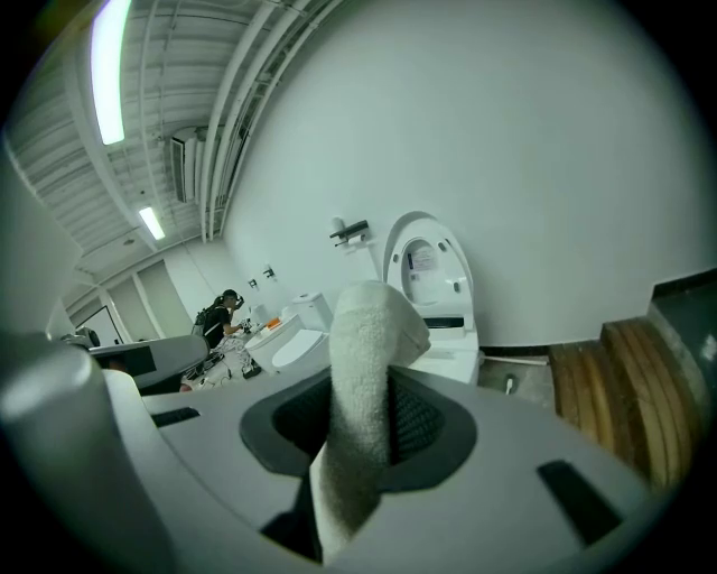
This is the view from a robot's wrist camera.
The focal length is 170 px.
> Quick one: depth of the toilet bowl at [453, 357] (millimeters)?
The toilet bowl at [453, 357] lies at roughly 672 millimeters from the camera.
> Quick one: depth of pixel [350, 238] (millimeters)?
Pixel [350, 238] lies at roughly 1146 millimeters from the camera.
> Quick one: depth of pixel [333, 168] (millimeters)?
Pixel [333, 168] lies at roughly 1040 millimeters from the camera.
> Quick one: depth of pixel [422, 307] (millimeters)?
Pixel [422, 307] lies at roughly 792 millimeters from the camera.
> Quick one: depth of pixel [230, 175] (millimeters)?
Pixel [230, 175] lies at roughly 1866 millimeters from the camera.
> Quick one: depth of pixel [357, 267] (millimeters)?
Pixel [357, 267] lies at roughly 1303 millimeters from the camera.
